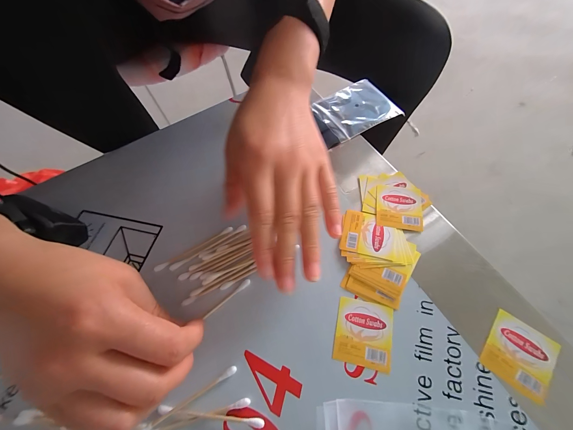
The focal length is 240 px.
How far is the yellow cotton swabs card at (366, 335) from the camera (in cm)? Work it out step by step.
Edge pixels: (369, 302), (360, 366)
Physical size ≈ 4.7 cm
Size in pixels = √((369 - 360)² + (366 - 302)²) = 65 px
Depth = focal length × physical size / size in pixels = 240 × 4.7 / 65 = 17.4 cm
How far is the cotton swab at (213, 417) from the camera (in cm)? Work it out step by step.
Edge pixels: (157, 410), (264, 424)
Physical size ≈ 6.9 cm
Size in pixels = √((264 - 157)² + (424 - 410)²) = 108 px
Depth = focal length × physical size / size in pixels = 240 × 6.9 / 108 = 15.3 cm
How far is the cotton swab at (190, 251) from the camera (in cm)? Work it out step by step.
Edge pixels: (155, 271), (233, 229)
Physical size ≈ 7.7 cm
Size in pixels = √((233 - 155)² + (271 - 229)²) = 89 px
Depth = focal length × physical size / size in pixels = 240 × 7.7 / 89 = 20.8 cm
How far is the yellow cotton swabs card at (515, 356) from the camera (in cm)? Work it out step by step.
Edge pixels: (486, 337), (552, 377)
Physical size ≈ 5.2 cm
Size in pixels = √((552 - 486)² + (377 - 337)²) = 77 px
Depth = focal length × physical size / size in pixels = 240 × 5.2 / 77 = 16.2 cm
